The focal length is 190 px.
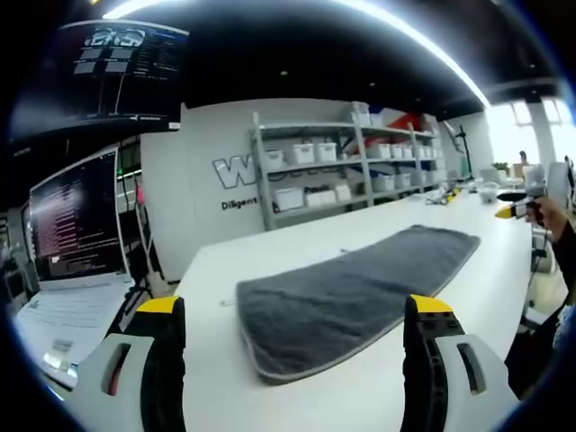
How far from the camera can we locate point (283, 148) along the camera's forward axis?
2.87 meters

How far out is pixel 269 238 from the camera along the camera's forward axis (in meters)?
0.97

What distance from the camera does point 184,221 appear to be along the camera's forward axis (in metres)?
2.35

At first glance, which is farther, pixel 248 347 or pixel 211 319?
pixel 211 319

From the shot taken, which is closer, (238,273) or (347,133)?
(238,273)

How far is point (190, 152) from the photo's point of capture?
2404 millimetres

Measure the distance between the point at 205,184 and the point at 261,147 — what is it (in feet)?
3.38

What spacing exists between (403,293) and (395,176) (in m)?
3.54

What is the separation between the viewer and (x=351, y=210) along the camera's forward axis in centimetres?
330.4

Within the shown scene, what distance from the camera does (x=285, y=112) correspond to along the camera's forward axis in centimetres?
290.0

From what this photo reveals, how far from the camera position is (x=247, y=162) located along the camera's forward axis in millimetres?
2736

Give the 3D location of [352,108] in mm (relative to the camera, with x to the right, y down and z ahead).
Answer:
(1007, -1759, 2691)

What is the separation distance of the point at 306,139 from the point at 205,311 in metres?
3.03

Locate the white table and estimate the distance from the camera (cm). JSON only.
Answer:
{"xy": [270, 247], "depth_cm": 81.1}

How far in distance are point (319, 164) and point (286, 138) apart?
83.9 cm

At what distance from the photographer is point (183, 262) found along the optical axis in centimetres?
235.3

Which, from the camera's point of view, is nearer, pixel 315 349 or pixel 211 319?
pixel 315 349

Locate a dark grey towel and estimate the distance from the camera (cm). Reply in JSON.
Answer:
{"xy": [351, 292], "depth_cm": 35.7}

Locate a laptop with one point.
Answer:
(72, 261)

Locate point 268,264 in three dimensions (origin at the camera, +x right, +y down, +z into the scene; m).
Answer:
(-0.076, 0.164, 0.623)
